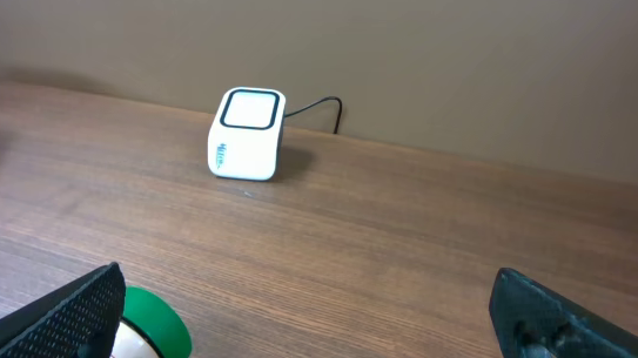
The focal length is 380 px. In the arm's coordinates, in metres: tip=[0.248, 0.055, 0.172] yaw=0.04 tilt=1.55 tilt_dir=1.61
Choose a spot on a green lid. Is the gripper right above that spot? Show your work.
Green lid: pixel (150, 315)
Where the gripper would land: below the image
Error right in the image: about -0.087 m
Error up in the image: about 0.092 m
Image right, in the arm's axes = (cos(yaw), sin(yaw)) = (cos(0.04), sin(0.04)) = (0.999, 0.040)
Image up, in the arm's axes = (-sin(yaw), cos(yaw)) = (-0.040, 0.999)
Move = error right * image right + error up * image up = -0.087 * (0.999, 0.040) + 0.092 * (-0.040, 0.999) = (-0.091, 0.088) m
Target = tip + move = (0.248, 0.055) + (-0.091, 0.088) = (0.157, 0.143) m
Length of the move = sqrt((-0.091)^2 + 0.088^2) = 0.127 m
Lined up (within 0.02 m)? 0.127 >= 0.02, so no
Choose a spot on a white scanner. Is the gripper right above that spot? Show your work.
White scanner: pixel (244, 140)
Where the gripper would land: below the image
Error right in the image: about -0.072 m
Error up in the image: about 0.364 m
Image right, in the arm's axes = (cos(yaw), sin(yaw)) = (cos(0.04), sin(0.04)) = (0.999, 0.040)
Image up, in the arm's axes = (-sin(yaw), cos(yaw)) = (-0.040, 0.999)
Move = error right * image right + error up * image up = -0.072 * (0.999, 0.040) + 0.364 * (-0.040, 0.999) = (-0.086, 0.361) m
Target = tip + move = (0.248, 0.055) + (-0.086, 0.361) = (0.162, 0.416) m
Length of the move = sqrt((-0.086)^2 + 0.361^2) = 0.371 m
Lined up (within 0.02 m)? 0.371 >= 0.02, so no
